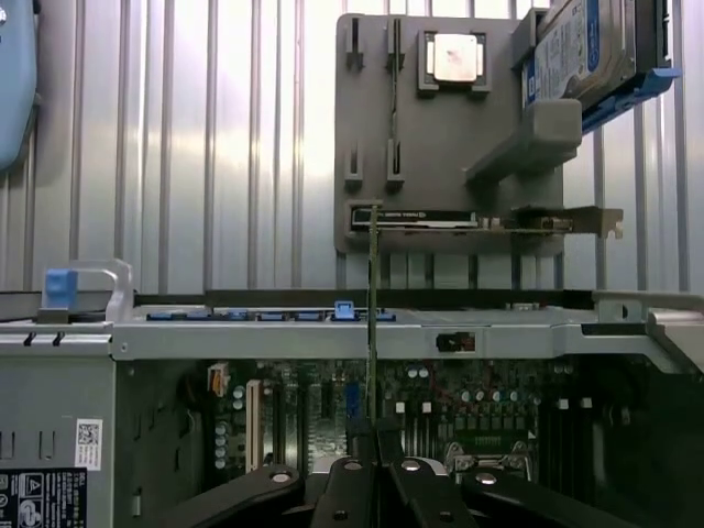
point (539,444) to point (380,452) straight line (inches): 12.1
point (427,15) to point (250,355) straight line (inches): 13.8
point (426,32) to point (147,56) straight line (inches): 10.0
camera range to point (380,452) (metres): 0.121
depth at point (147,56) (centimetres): 39.1
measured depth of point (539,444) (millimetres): 369
